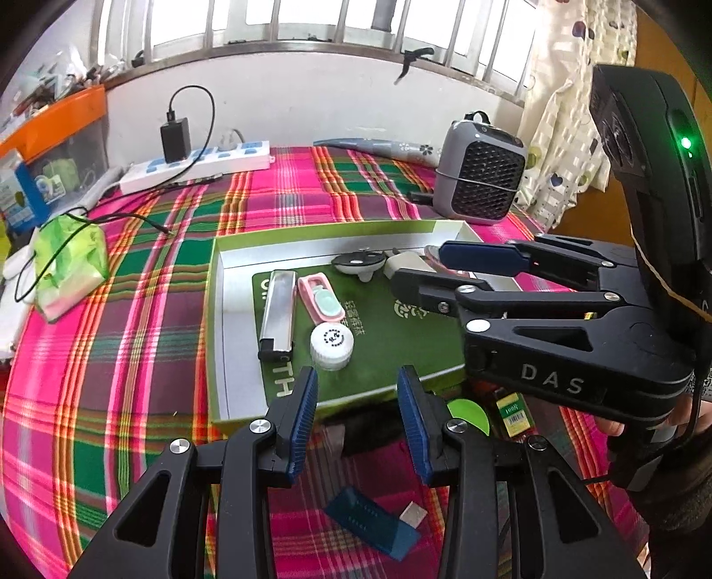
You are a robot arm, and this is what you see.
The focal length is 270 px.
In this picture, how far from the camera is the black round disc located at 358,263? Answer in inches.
The depth is 8.4in.

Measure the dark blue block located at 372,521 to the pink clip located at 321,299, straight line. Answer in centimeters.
It comes to 14.0cm.

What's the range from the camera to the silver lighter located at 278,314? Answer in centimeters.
Roughly 18.4cm from the viewpoint.

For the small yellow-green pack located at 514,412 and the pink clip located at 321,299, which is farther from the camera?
The farther one is the pink clip.

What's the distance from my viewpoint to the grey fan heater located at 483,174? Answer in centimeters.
I'd say 27.1cm.

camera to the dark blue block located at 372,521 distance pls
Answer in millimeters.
Close to 107mm.

